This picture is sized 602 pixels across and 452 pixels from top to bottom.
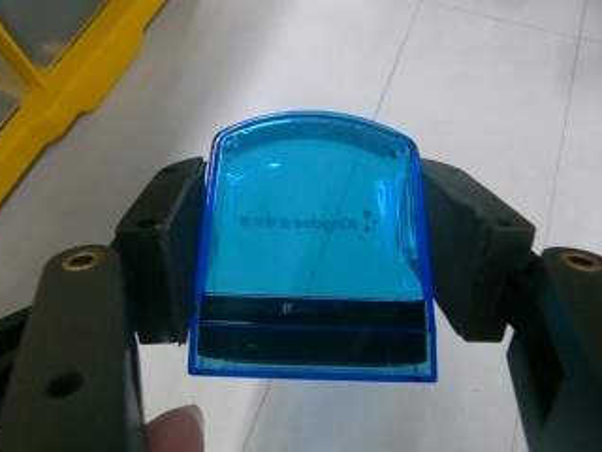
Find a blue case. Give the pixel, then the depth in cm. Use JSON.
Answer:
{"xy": [311, 247], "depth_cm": 9.3}

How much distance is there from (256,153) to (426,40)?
18.9 centimetres

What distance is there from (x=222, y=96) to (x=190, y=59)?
0.117ft

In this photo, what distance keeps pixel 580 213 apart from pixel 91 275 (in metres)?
0.209

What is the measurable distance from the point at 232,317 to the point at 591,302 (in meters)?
0.066

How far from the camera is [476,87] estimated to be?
0.227 meters

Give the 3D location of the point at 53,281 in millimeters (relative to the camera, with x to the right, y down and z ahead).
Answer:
(-44, 10, 69)

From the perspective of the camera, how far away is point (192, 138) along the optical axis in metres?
0.211

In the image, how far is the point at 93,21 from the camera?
0.210 m

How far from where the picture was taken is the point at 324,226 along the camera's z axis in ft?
0.309

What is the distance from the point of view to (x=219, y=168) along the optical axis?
0.097m

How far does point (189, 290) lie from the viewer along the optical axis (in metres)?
0.088

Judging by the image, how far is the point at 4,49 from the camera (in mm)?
167

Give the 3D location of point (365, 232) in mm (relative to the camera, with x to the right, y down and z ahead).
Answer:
(15, 2, 95)

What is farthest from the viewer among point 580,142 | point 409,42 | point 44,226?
point 409,42

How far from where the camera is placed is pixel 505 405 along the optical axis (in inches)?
6.31

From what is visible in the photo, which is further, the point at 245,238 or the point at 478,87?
the point at 478,87

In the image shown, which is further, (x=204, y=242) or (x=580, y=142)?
(x=580, y=142)
